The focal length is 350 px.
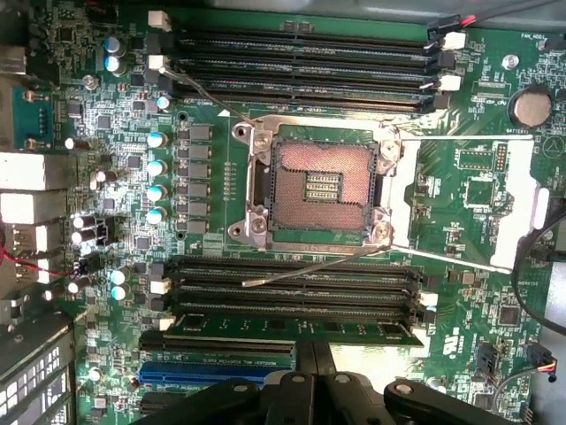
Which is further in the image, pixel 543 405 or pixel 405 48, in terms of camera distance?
pixel 543 405

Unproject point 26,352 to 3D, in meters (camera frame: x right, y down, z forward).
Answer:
(-0.128, 0.068, 0.172)

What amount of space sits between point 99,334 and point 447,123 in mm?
239

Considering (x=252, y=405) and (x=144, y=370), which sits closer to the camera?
(x=252, y=405)

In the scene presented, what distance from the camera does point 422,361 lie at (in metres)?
0.216

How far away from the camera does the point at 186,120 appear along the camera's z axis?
0.631ft

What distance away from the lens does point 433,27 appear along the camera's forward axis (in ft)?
0.592

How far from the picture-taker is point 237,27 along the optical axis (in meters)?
0.184

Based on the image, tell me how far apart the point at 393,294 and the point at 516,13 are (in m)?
0.161

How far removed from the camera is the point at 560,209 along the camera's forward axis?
0.196 m

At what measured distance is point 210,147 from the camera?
19.4 centimetres

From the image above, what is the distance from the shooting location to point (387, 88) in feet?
0.618

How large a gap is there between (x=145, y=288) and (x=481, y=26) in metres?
0.239

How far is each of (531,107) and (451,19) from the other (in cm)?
6.7

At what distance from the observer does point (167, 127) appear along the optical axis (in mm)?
193

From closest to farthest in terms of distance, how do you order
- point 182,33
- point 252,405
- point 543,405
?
point 252,405
point 182,33
point 543,405

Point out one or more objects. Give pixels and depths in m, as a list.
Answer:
- long narrow green ram stick [292, 329]: 0.191 m
- empty square processor socket [320, 188]: 0.199 m

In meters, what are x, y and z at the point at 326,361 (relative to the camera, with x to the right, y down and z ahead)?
(0.016, 0.052, 0.125)
